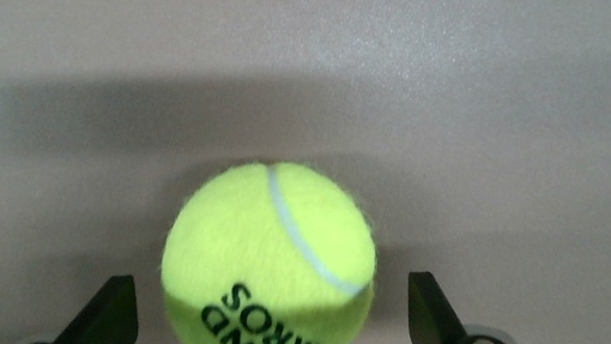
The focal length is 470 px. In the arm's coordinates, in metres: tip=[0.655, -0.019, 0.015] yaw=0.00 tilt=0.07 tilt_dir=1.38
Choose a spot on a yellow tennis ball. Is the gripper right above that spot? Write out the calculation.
Yellow tennis ball: pixel (270, 253)
Spot straight below the gripper: (272, 285)
Offset right in the picture ≈ 0.001 m
Offset up in the picture ≈ 0.023 m
Picture right, in the arm's axes = (cos(yaw), sin(yaw)) = (cos(0.00), sin(0.00)) = (1.000, 0.000)
Picture up, in the arm's axes = (-sin(yaw), cos(yaw)) = (0.000, 1.000)
Move = offset right · picture right + offset up · picture up = 0.001 · (1.000, 0.000) + 0.023 · (0.000, 1.000) = (0.001, 0.023) m
Goal = tip + move = (0.655, -0.019) + (0.001, 0.023) = (0.656, 0.004) m
Length of the move = √(0.001² + 0.023²) = 0.023 m
Lined up (within 0.02 m)? 0.023 ≥ 0.02, so no
